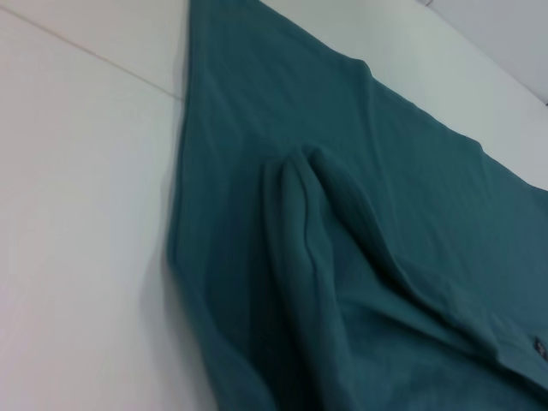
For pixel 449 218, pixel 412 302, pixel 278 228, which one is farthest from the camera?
pixel 449 218

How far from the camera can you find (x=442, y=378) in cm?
31.4

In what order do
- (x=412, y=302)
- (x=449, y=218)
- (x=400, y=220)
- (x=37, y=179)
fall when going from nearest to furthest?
(x=37, y=179) → (x=412, y=302) → (x=400, y=220) → (x=449, y=218)

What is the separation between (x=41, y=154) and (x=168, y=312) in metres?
0.088

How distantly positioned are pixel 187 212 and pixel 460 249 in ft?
0.865

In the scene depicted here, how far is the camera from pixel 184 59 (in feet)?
1.130

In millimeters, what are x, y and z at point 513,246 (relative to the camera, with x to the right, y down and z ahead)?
(236, 36, 508)

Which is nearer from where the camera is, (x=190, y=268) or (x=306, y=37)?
(x=190, y=268)

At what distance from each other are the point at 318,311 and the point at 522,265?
31.4cm

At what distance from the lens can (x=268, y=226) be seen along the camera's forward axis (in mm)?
289

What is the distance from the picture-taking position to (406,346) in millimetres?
310

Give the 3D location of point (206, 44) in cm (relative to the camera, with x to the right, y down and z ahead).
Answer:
(-4.3, -11.4, 36.4)

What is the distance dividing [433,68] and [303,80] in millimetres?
350

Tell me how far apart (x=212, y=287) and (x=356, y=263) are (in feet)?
0.374

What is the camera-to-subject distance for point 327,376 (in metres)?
0.247

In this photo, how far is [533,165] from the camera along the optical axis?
0.735 metres

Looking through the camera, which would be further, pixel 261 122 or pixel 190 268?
pixel 261 122

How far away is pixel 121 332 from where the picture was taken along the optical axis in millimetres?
202

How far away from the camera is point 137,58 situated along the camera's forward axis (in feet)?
1.024

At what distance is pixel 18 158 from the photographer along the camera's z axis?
220mm

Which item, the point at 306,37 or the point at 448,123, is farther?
the point at 448,123

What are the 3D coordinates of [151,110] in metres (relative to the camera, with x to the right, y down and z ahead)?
(-0.065, -0.055, 0.292)
